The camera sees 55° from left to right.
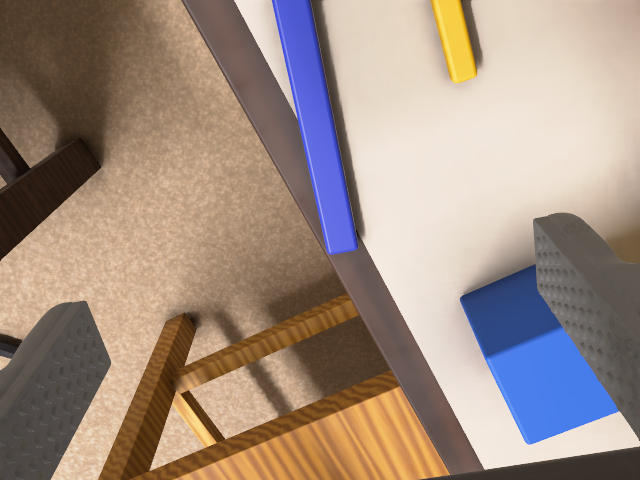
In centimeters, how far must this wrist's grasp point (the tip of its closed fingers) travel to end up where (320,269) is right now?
97.4

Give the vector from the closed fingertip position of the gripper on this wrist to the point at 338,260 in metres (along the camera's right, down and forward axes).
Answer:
(0.011, -0.004, 0.121)

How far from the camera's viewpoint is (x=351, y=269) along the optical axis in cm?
27.5

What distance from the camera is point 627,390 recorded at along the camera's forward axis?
102 mm

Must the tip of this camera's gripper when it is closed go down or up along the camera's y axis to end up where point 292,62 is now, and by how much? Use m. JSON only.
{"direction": "up", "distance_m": 0.081}

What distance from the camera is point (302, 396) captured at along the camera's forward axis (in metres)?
1.243

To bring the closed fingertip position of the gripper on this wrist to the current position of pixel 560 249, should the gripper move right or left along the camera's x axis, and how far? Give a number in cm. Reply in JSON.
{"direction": "right", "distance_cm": 5.3}

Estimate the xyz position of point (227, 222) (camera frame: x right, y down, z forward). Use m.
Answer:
(-0.165, -0.031, 1.086)

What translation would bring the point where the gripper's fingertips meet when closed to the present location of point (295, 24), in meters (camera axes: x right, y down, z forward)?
(-0.007, -0.093, 0.072)

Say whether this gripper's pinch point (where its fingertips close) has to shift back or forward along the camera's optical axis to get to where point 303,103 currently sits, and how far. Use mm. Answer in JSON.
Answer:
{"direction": "forward", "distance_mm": 84}

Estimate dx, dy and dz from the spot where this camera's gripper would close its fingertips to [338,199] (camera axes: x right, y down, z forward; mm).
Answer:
(10, -30, 100)

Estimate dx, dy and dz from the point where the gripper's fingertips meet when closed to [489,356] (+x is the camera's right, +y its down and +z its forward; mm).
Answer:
(68, 32, 83)

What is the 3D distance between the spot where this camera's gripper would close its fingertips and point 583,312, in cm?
6.3

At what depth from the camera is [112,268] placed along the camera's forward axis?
1.122m

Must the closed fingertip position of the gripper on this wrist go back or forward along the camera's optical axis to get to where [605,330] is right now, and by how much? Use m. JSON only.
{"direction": "back", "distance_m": 0.043}

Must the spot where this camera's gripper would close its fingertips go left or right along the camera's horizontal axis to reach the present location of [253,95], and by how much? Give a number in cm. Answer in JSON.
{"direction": "left", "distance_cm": 2.4}

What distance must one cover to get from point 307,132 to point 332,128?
1.0cm

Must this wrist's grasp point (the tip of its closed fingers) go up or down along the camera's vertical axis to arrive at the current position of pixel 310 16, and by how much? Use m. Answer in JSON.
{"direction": "up", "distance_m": 0.096}

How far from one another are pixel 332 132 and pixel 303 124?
0.039 feet

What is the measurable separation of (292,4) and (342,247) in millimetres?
100
